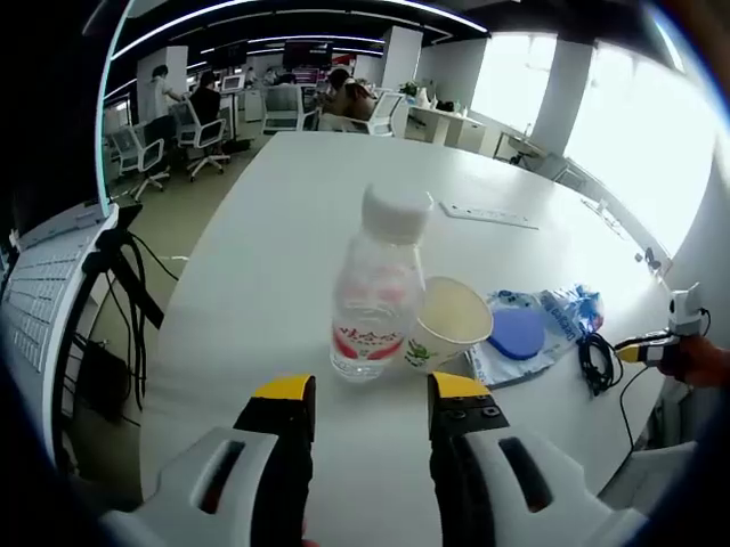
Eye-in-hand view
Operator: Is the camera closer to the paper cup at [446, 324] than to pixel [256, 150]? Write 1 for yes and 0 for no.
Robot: 1
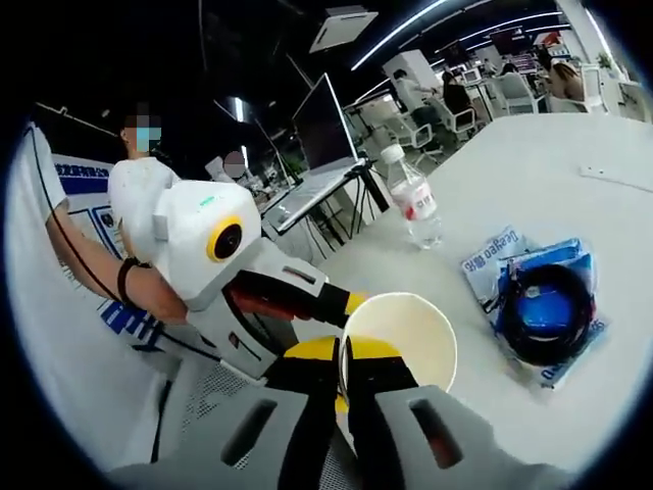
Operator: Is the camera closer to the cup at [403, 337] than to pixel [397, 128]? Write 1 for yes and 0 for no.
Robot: 1
